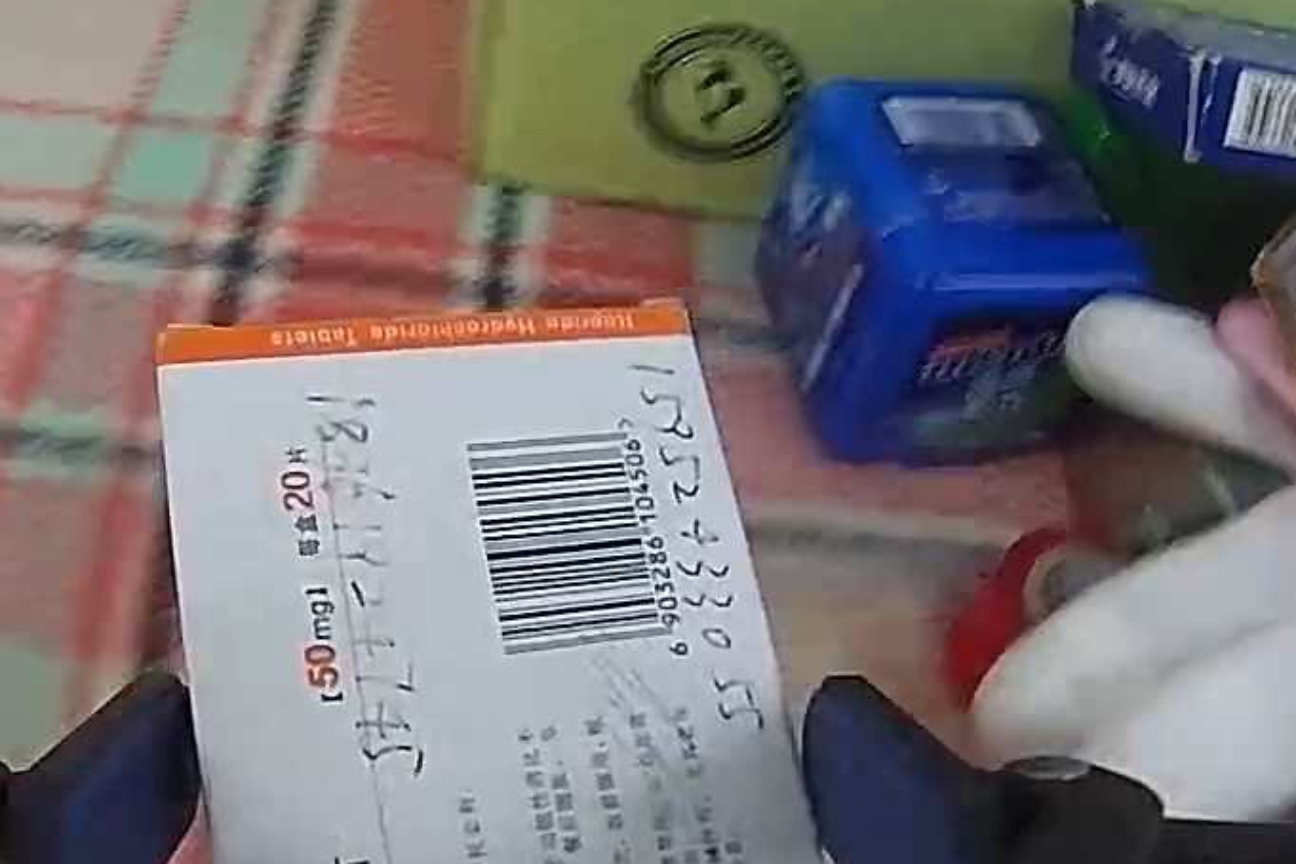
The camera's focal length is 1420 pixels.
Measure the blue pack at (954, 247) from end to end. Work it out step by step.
True span ≈ 7.2 cm
Edge pixels: (951, 461), (957, 83)
Span in pixels = √((957 - 951)² + (461 - 83)²) = 378 px
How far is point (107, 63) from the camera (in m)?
0.312
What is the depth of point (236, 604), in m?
0.143
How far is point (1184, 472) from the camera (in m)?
0.238
